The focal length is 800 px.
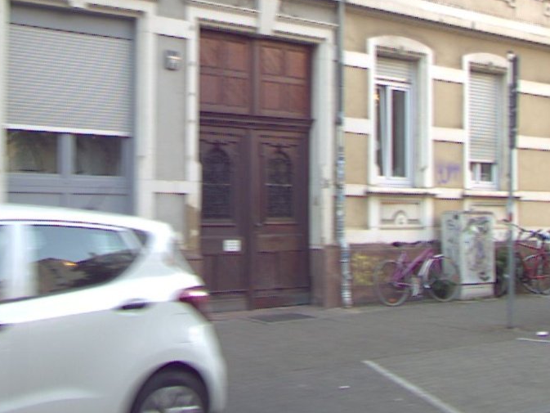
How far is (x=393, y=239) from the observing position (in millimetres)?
12612

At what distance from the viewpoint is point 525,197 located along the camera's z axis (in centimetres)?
1576

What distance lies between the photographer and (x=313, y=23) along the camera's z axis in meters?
12.0

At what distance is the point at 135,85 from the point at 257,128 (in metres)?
2.32

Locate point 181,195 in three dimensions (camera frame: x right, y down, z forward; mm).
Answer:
(-1217, -139, 10389)

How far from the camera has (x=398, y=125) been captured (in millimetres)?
13911

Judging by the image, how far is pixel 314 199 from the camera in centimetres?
1212

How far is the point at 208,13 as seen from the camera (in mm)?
10660

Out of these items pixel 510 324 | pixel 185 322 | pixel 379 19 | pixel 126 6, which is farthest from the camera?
pixel 379 19

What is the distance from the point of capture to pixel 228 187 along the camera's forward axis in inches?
445

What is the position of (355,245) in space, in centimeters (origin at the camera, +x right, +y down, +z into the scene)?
(116, 56, 1257)

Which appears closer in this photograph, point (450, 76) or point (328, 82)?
point (328, 82)

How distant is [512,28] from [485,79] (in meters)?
0.95

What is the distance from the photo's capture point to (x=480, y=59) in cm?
1482

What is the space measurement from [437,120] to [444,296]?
281 centimetres

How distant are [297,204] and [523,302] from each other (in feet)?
12.2

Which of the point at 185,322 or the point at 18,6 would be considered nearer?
the point at 185,322

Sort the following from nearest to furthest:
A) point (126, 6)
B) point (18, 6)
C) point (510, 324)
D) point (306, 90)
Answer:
1. point (18, 6)
2. point (126, 6)
3. point (510, 324)
4. point (306, 90)

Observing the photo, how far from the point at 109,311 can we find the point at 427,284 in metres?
9.71

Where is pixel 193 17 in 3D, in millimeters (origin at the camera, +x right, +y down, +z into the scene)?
(-1090, -2382, 10525)

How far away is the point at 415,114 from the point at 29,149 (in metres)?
6.75

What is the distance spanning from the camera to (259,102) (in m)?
11.6

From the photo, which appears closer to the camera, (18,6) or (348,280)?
(18,6)
